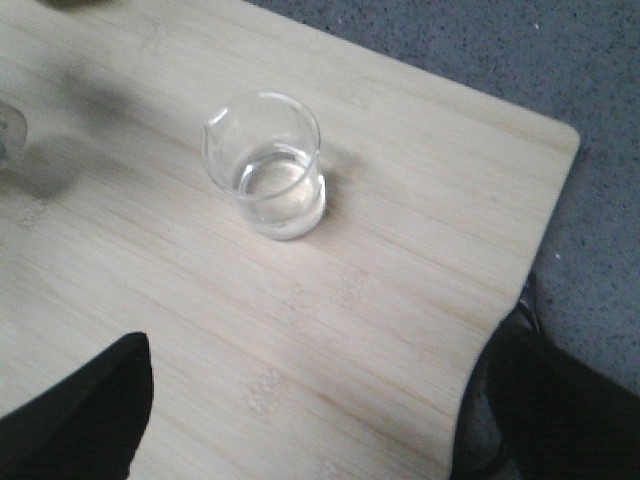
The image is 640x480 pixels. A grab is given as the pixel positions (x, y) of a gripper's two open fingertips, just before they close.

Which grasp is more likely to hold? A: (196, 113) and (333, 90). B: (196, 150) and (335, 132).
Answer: B

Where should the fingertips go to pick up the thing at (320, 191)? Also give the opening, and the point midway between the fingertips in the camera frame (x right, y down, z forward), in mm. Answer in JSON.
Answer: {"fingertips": [[189, 169], [341, 152]], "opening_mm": 87, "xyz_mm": [-33, -39, 277]}

